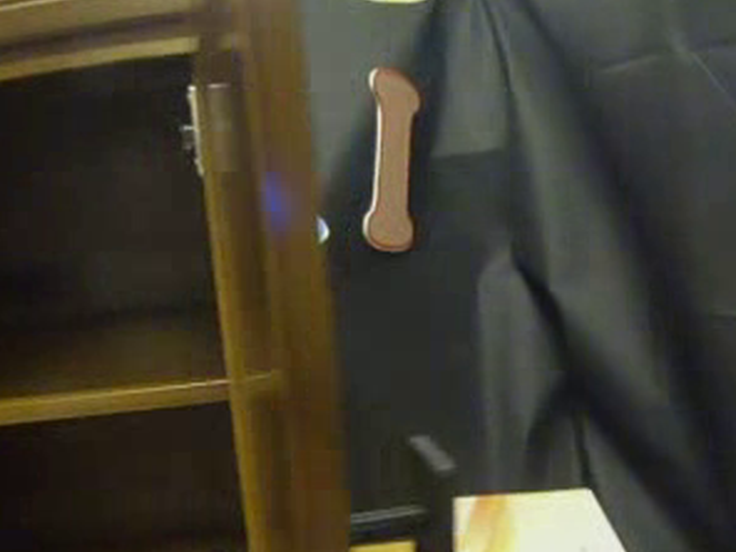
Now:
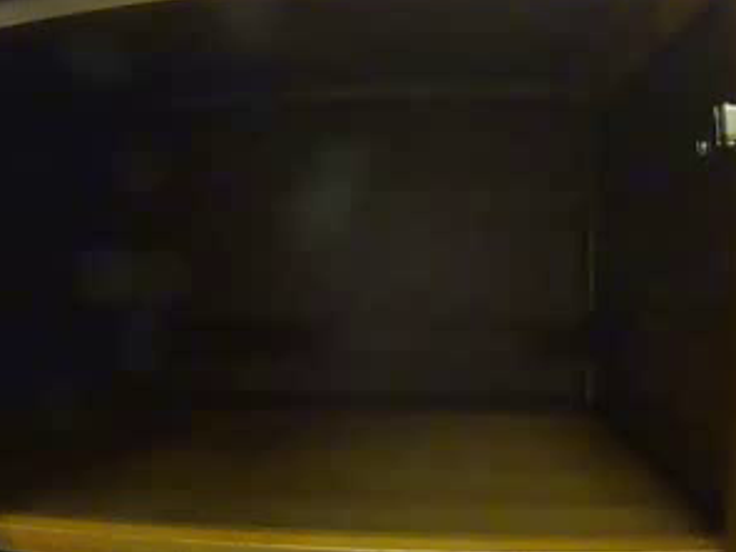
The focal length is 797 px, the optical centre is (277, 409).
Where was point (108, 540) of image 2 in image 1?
out of view
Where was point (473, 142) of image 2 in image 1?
[138, 123]
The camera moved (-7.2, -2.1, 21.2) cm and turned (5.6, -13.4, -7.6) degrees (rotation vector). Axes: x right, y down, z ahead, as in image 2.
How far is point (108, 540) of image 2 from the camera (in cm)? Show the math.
Same point in image 1: out of view, so can't triangulate
Depth ≈ 27.9 cm
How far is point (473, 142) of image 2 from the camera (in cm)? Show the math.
Same point in image 1: (138, 123)
Lens distortion: too large to triangulate
Depth ≈ 57.9 cm
